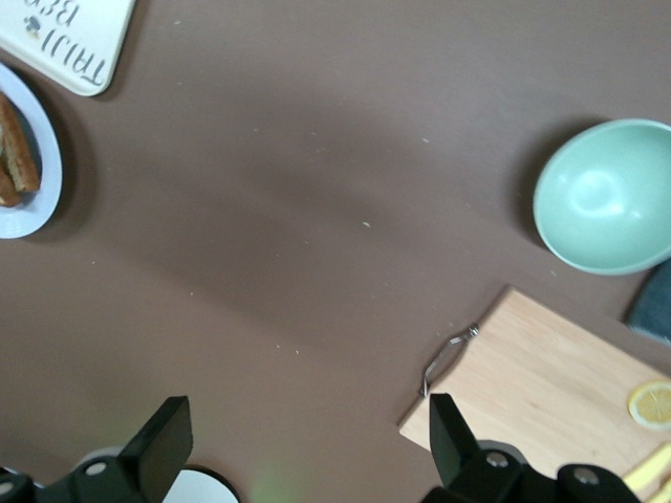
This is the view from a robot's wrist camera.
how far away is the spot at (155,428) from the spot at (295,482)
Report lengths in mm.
~548mm

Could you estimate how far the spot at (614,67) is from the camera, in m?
~0.360m

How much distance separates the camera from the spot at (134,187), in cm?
~49.1cm

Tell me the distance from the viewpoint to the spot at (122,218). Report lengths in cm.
~50.8cm

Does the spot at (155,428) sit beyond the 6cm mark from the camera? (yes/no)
Yes

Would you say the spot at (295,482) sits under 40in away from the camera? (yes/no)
Yes

